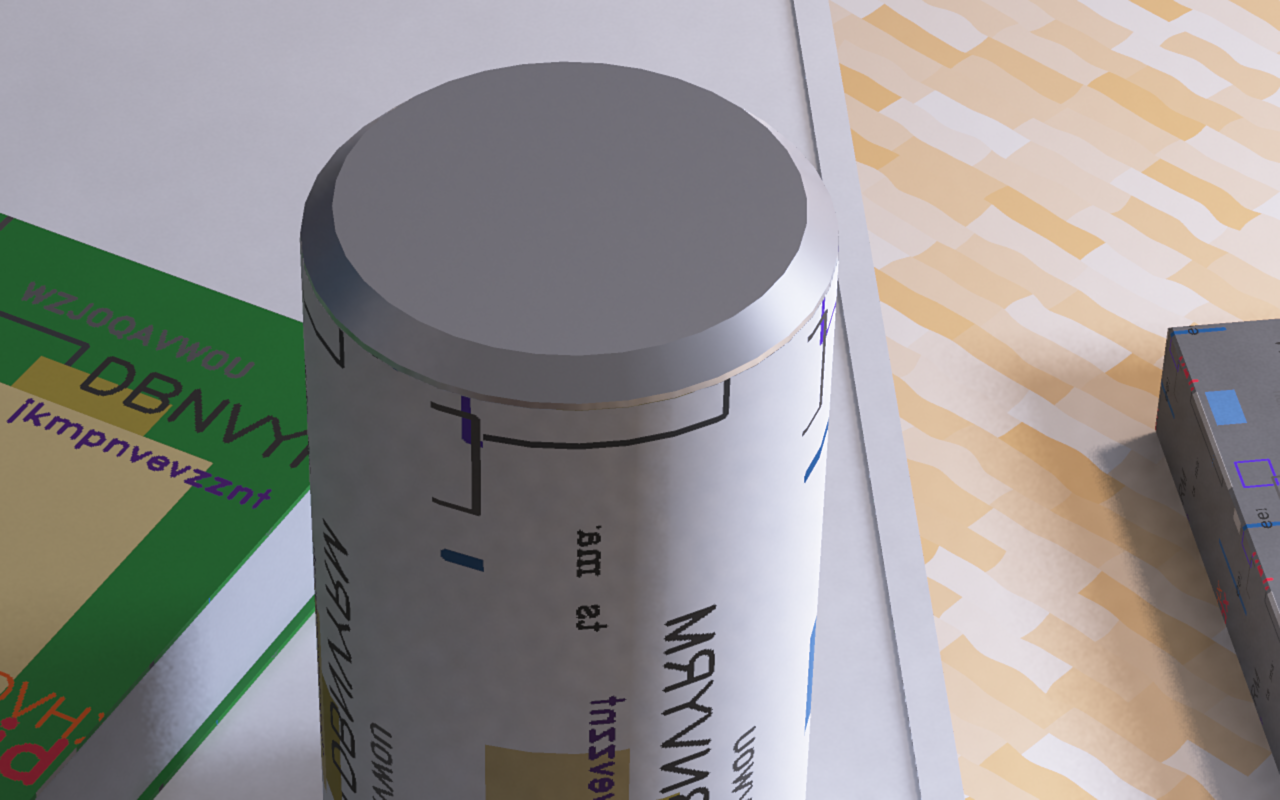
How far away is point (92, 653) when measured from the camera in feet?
1.994

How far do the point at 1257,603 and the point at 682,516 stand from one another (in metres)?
0.439

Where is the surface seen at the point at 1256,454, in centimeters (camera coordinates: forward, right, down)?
(96.8, 13.7, 1.2)

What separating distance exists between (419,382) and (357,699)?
0.204 feet

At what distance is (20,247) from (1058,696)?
1.141 feet

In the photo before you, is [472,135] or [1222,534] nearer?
[472,135]

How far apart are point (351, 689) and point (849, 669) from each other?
0.109m

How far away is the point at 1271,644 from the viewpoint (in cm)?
93.4

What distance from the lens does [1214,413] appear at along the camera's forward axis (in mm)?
978

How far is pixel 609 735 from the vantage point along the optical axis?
54.5 cm

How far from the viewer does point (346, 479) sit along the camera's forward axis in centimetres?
53.5

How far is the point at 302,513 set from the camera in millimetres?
640

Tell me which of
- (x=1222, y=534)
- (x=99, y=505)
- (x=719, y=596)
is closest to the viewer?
(x=719, y=596)

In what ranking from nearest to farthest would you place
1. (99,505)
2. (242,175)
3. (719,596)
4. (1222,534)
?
(719,596)
(99,505)
(242,175)
(1222,534)

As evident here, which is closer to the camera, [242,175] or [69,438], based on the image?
[69,438]

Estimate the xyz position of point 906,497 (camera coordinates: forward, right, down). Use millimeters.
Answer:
(673, 41, 15)

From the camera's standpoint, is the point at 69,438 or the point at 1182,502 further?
the point at 1182,502

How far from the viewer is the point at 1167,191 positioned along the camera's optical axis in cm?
109.2

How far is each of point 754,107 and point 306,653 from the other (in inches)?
6.02

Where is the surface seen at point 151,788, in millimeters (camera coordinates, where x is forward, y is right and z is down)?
(622, -70, 56)

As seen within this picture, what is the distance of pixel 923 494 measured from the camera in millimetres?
1004

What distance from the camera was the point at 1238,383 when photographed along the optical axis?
98.6cm

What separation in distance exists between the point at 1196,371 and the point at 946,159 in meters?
0.133
